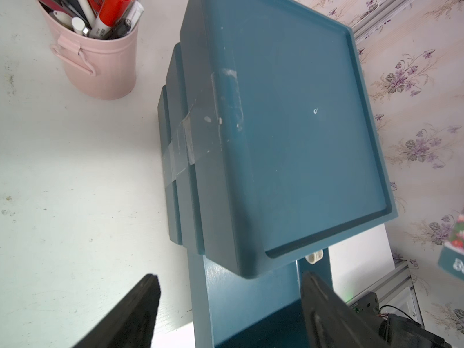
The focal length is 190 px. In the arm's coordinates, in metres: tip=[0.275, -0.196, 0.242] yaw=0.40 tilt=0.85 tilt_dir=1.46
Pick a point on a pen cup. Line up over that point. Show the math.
Pen cup: pixel (99, 62)
Where the gripper would land: (157, 242)
Gap right in the picture ≈ -0.092 m
Gap up in the picture ≈ 0.195 m
Picture right, in the arm's axes = (cos(yaw), sin(yaw)) = (cos(0.40), sin(0.40)) = (0.921, 0.389)
Picture up, in the arm's axes = (-sin(yaw), cos(yaw)) = (-0.389, 0.921)
Move = gap right * picture right + gap up * picture up = -0.092 * (0.921, 0.389) + 0.195 * (-0.389, 0.921) = (-0.161, 0.144) m
Goal = tip + move = (0.275, -0.196) + (-0.161, 0.144) = (0.114, -0.052) m
Distance to move = sqrt((-0.161)^2 + 0.144^2) = 0.216 m
Already lined up (within 0.02 m)? 0.216 >= 0.02, so no
